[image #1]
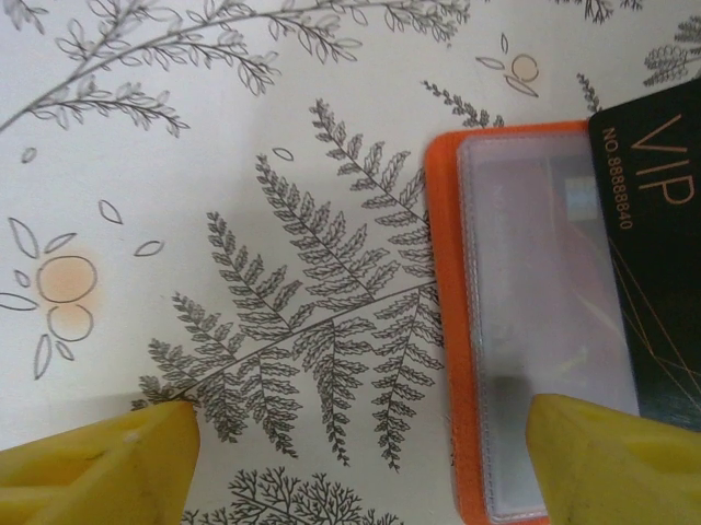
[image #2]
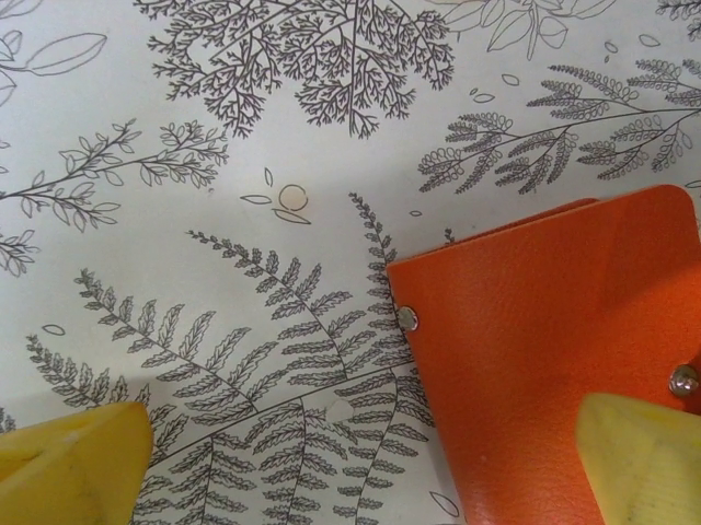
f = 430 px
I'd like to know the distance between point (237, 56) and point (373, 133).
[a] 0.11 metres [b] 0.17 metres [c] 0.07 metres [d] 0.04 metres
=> d
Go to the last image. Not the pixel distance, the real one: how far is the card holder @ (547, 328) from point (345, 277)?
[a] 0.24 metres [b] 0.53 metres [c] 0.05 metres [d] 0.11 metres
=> c
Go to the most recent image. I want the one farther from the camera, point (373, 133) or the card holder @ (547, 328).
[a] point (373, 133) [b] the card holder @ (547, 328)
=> a
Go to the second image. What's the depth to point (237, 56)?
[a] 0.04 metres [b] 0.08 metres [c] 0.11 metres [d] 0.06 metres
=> c
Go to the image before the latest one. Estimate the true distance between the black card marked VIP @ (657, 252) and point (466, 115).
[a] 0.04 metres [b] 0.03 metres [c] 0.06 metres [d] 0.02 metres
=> c
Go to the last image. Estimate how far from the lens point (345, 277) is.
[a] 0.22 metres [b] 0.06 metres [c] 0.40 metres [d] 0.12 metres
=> d
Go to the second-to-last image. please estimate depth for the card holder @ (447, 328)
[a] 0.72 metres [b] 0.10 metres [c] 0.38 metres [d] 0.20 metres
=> b
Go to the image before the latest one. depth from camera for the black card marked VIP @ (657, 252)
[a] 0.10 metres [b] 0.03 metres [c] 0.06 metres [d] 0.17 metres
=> a
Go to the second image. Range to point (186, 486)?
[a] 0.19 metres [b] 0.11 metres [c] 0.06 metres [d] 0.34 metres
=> b
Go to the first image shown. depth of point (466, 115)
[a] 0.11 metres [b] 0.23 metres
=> a
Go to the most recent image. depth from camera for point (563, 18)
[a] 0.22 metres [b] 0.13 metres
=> b
